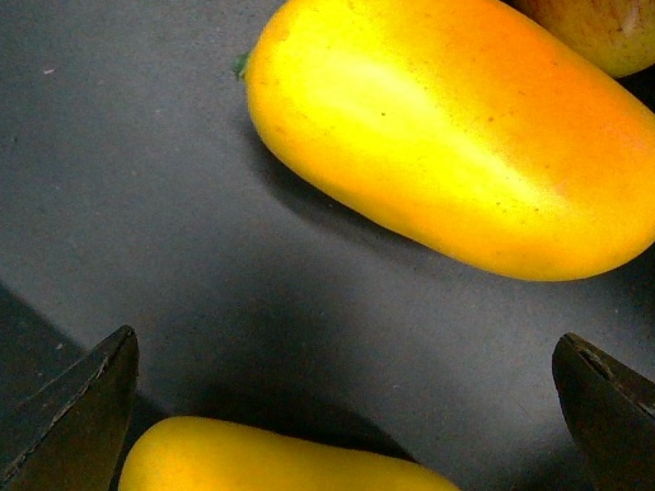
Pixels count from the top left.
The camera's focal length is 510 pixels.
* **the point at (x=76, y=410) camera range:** 7.5 cm
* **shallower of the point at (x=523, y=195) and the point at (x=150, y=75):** the point at (x=523, y=195)
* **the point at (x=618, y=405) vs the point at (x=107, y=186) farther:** the point at (x=107, y=186)
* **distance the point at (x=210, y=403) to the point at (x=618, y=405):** 11.5 cm
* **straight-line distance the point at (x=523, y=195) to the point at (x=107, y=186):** 11.6 cm
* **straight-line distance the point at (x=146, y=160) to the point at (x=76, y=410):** 9.3 cm
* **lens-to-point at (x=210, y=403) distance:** 15.9 cm
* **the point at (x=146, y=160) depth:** 15.0 cm
